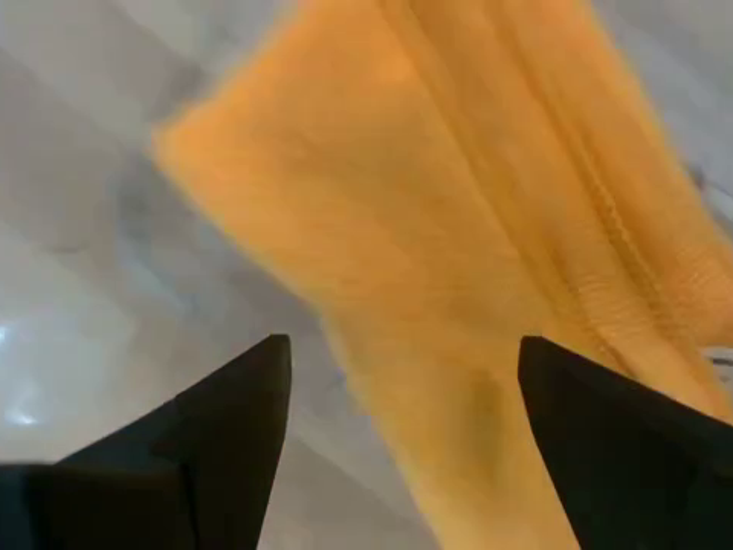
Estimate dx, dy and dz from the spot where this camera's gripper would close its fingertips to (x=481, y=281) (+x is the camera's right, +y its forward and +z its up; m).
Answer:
(0.023, 0.037, 0.017)

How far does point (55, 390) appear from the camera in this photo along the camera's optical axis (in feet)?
0.60

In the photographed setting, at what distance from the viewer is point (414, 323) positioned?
0.15 m

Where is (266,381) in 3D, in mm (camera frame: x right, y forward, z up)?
(-17, 85, -18)

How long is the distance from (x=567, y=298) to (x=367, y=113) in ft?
0.25

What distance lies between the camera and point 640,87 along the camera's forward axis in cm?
12.9

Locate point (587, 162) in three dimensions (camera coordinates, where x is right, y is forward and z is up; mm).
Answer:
(58, 130, 29)

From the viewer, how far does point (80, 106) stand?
0.15 metres

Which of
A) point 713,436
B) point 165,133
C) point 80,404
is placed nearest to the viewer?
point 713,436

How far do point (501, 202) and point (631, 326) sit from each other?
50mm

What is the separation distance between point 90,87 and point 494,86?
12.0cm

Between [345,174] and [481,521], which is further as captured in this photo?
[481,521]

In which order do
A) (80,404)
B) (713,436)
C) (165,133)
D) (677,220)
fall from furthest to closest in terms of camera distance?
(80,404) → (165,133) → (677,220) → (713,436)

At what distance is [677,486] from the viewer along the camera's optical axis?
6.2 centimetres

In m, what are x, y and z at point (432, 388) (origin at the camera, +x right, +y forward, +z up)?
(0.021, 0.159, -0.036)

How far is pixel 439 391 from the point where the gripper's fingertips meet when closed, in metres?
0.06

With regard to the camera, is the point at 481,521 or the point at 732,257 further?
the point at 481,521

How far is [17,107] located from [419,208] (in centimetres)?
13.2

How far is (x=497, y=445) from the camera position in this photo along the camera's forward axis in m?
0.16

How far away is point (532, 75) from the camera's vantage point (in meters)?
0.13

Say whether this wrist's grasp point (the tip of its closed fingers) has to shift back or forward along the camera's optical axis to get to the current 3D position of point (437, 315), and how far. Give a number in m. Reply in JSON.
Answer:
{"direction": "forward", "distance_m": 0.043}

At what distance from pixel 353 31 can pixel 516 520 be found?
0.16 meters

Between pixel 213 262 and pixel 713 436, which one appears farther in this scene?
pixel 213 262

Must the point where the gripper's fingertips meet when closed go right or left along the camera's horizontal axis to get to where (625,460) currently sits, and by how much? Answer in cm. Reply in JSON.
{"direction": "right", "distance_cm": 2.7}

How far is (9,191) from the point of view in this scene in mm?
166

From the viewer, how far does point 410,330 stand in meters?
0.15

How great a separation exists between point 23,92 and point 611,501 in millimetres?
190
